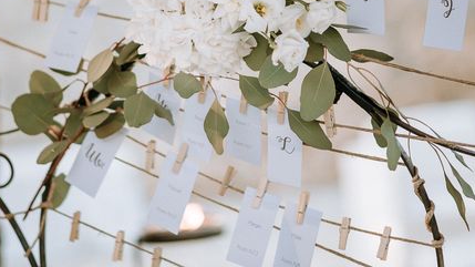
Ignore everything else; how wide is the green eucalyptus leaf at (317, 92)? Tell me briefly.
Width-wise, the green eucalyptus leaf at (317, 92) comes in at 0.03 metres.
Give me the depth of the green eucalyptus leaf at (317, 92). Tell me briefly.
Along the camera's viewing axis, the green eucalyptus leaf at (317, 92) is 1.28 metres out.
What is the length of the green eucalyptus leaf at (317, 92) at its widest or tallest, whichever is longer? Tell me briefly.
Measured end to end, the green eucalyptus leaf at (317, 92) is approximately 0.06 metres.
